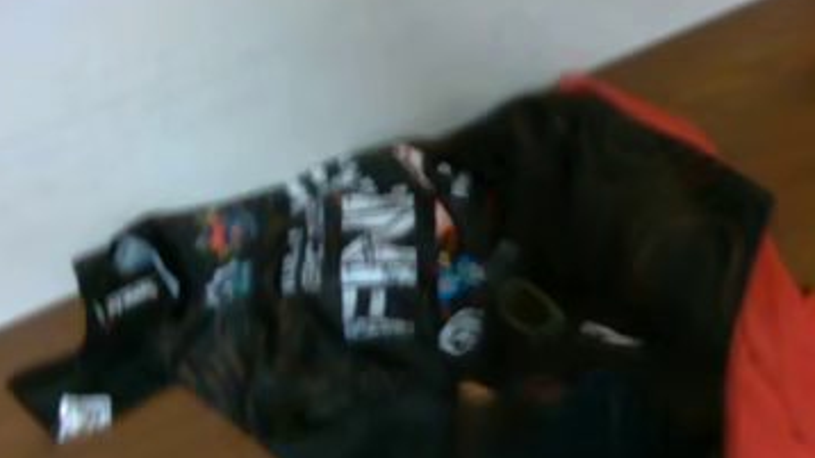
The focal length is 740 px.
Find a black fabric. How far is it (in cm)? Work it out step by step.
Location: (287, 315)
Opposite edges: (25, 404), (748, 272)
Size in pixels = sqrt((748 - 25)**2 + (404 - 272)**2) = 735 px
True size ~ 50.6 cm
Distance = focal length * true size / size in pixels = 740 * 50.6 / 735 = 50.9 cm
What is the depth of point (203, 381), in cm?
51.0
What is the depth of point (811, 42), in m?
0.573
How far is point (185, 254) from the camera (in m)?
0.520
